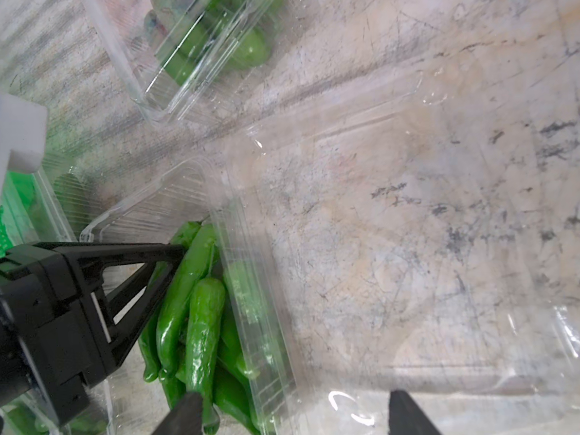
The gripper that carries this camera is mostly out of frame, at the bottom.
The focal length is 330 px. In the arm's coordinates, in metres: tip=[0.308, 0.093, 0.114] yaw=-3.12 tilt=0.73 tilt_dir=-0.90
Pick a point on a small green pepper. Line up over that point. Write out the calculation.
Small green pepper: pixel (199, 259)
Spot straight below the gripper: (383, 340)
Gap right in the picture: about -0.106 m
Gap up in the picture: about 0.043 m
Picture right, in the arm's axes = (cos(yaw), sin(yaw)) = (cos(-3.12), sin(-3.12)) = (-1.000, -0.022)
Picture up, in the arm's axes = (-sin(yaw), cos(yaw)) = (0.022, -1.000)
Move = gap right * picture right + gap up * picture up = -0.106 * (-1.000, -0.022) + 0.043 * (0.022, -1.000) = (0.107, -0.041) m
New position = tip + move = (0.308, 0.093) + (0.107, -0.041) = (0.415, 0.052) m
Length of the move = sqrt(0.107^2 + (-0.041)^2) = 0.115 m
Lined up already (within 0.02 m)? 0.115 >= 0.02, so no
